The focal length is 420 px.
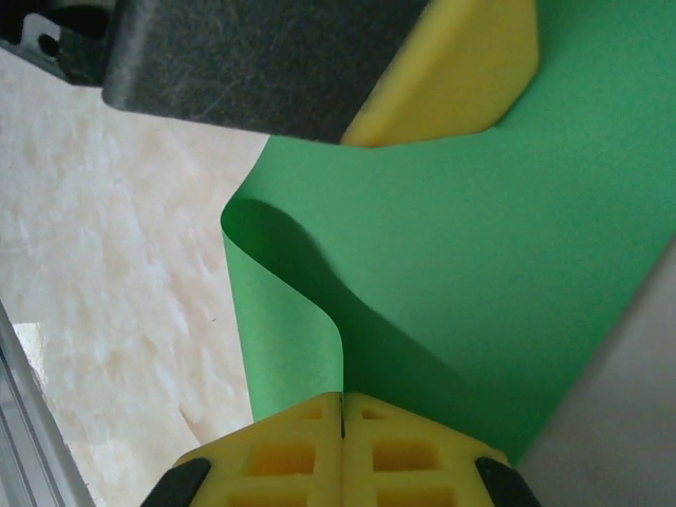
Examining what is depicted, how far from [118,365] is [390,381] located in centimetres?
13.2

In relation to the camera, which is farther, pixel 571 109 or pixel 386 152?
pixel 386 152

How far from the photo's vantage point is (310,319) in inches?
4.13

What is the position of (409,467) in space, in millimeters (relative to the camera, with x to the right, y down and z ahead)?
(12, 37, 72)

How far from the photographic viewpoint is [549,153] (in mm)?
77

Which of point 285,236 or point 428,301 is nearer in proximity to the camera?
point 428,301

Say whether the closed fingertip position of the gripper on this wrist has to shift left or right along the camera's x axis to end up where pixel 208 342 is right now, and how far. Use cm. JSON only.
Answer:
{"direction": "left", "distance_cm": 4.4}

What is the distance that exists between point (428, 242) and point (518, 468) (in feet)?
0.161

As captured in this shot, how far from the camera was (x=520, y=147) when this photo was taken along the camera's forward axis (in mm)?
80

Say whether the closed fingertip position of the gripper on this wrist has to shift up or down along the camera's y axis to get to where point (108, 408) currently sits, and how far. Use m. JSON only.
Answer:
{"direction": "down", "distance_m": 0.030}

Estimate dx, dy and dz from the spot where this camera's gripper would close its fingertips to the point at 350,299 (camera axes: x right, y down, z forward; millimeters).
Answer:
(2, -25, 9)

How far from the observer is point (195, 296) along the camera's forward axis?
0.143 m

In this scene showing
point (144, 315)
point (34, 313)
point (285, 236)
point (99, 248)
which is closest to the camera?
point (285, 236)

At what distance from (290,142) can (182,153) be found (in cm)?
5.5

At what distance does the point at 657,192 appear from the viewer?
6.8cm

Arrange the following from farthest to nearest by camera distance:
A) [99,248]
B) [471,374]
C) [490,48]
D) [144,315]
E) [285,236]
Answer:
[99,248] → [144,315] → [285,236] → [471,374] → [490,48]

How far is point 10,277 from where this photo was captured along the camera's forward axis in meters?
0.253

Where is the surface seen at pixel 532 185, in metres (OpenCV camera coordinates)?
(0.037, -0.014, 0.079)

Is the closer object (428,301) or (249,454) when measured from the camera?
(249,454)

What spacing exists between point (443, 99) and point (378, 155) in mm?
34

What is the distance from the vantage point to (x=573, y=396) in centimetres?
7.7

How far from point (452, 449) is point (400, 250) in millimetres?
43

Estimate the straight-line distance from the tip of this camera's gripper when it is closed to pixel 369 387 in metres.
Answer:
0.010

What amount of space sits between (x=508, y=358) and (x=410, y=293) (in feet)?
0.079

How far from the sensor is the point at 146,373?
162 mm

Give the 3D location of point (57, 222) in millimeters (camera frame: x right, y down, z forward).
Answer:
(-145, -18, 212)

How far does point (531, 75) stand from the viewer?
76 millimetres
